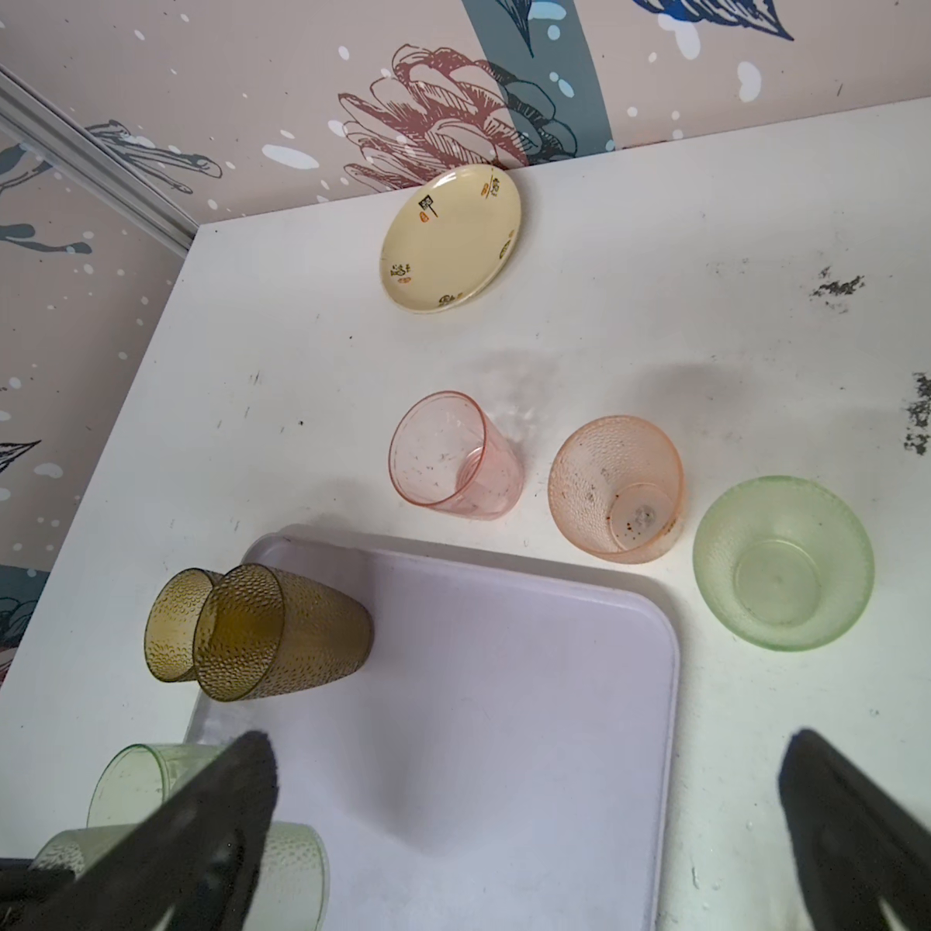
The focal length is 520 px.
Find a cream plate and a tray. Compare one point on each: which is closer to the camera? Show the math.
Cream plate: at (447, 247), depth ≈ 50.0 cm
Tray: at (472, 767), depth ≈ 33.7 cm
Depths: 33.7 < 50.0
Closer to the camera: tray
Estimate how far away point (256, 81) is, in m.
0.509
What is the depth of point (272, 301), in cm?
59.3
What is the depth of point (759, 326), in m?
0.355
